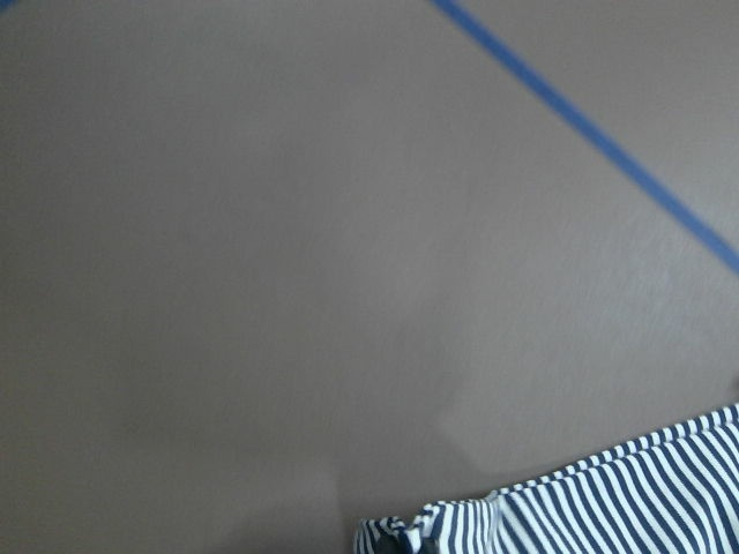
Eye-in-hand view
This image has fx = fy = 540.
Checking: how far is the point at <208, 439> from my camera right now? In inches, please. Close to 8.2 in.
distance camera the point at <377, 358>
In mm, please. Estimated at 228 mm.
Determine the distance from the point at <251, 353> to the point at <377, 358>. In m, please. Best guess: 0.053 m.
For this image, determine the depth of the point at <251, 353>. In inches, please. Maybe 8.7 in.
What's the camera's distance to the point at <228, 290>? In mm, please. 227 mm.
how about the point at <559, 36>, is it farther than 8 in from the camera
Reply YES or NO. YES
